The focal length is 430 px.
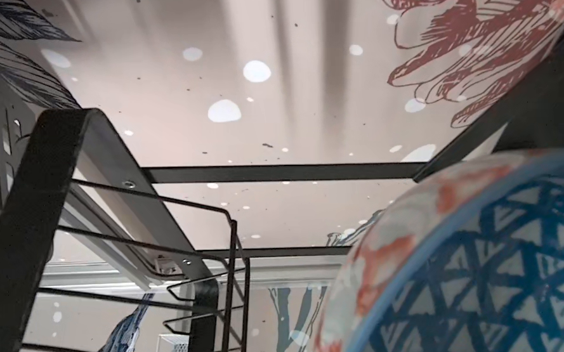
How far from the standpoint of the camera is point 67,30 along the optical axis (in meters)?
0.328

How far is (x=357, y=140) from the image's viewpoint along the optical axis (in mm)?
425

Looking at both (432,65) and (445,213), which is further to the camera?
(432,65)

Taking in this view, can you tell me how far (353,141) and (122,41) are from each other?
220mm

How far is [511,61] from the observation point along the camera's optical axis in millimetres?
315

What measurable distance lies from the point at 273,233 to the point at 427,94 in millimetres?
339

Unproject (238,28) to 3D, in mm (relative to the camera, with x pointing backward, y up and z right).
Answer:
(-316, 100, -30)

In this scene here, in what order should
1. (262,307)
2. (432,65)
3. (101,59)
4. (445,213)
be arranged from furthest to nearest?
(262,307) → (101,59) → (432,65) → (445,213)

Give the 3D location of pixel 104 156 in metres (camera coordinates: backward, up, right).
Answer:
(-0.172, 0.007, -0.067)

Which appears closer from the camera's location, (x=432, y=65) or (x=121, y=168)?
(x=121, y=168)

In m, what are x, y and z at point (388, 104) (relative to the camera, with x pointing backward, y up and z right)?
(-0.375, 0.059, 0.097)

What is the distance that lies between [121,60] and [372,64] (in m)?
0.199

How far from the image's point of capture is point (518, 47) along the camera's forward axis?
303 mm

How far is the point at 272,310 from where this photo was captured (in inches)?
26.83

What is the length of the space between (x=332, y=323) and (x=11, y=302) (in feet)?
0.294

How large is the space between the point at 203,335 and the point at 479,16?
11.27 inches

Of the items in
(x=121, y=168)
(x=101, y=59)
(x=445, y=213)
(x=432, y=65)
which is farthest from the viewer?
(x=101, y=59)

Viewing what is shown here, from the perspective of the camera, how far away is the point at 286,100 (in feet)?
1.245

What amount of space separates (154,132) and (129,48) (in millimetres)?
107

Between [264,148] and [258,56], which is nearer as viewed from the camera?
[258,56]

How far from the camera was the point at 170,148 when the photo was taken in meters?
0.455

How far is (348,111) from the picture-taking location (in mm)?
387

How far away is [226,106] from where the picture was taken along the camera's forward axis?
394 millimetres
